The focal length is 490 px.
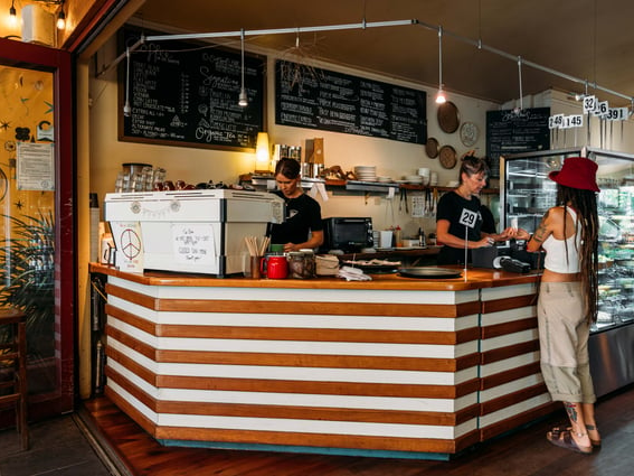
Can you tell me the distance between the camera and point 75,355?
11.5 ft

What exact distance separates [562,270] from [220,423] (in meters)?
2.12

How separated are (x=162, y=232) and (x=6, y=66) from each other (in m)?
1.62

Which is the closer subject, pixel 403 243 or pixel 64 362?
pixel 64 362

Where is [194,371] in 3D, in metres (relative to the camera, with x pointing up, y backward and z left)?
(-0.73, -2.70, 0.68)

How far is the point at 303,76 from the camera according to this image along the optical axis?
5.11m

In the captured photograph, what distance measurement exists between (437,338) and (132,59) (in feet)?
10.6

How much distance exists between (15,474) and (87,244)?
62.1 inches

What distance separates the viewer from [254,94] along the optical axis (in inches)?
185

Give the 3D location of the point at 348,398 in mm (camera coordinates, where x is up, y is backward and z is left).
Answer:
(-849, -2594, -166)

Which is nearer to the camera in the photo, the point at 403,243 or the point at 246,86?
the point at 246,86

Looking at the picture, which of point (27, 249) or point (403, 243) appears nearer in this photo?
point (27, 249)

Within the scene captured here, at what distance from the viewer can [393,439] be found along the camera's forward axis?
101 inches

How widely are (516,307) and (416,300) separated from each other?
75 centimetres

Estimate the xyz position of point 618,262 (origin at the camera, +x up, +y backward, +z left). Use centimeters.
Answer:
(-19, -386, -238)

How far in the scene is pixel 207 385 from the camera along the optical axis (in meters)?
2.69

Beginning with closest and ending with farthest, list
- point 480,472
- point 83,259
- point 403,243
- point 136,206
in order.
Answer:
1. point 480,472
2. point 136,206
3. point 83,259
4. point 403,243

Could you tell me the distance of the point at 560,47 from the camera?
17.2 ft

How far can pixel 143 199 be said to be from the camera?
293 cm

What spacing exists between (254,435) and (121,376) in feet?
3.67

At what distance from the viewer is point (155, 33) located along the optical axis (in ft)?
13.5

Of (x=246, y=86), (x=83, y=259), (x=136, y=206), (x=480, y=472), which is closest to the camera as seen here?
(x=480, y=472)

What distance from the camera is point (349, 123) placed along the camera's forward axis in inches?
216
